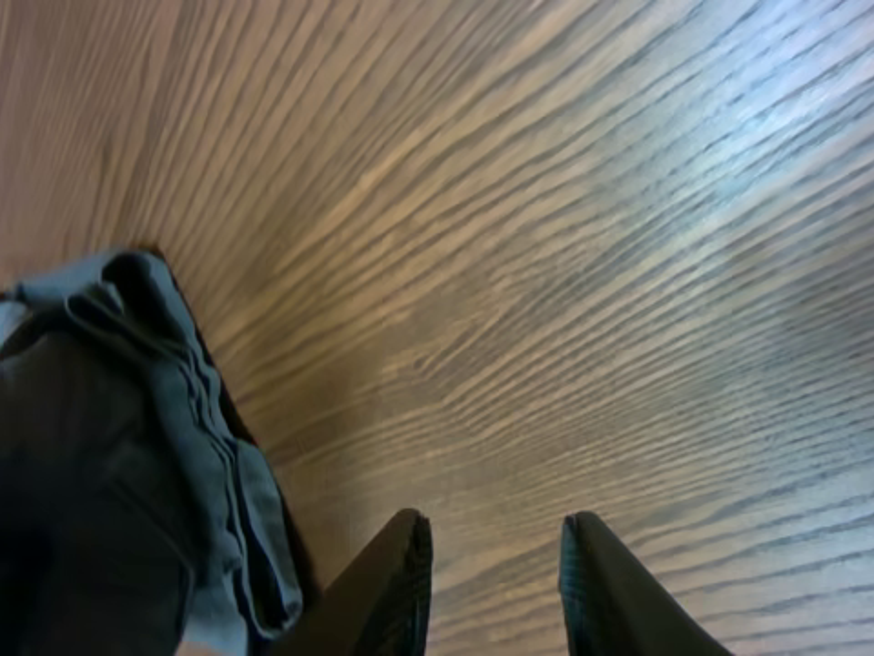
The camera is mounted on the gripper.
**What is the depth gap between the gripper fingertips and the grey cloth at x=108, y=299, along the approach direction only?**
About 9.4 inches, forward only.

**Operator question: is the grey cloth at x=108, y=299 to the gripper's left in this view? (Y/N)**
Y.

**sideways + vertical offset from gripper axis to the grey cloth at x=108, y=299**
Shift 8.7 inches left and 2.2 inches down.

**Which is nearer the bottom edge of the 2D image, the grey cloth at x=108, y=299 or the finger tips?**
The finger tips are nearer the bottom of the 2D image than the grey cloth at x=108, y=299.

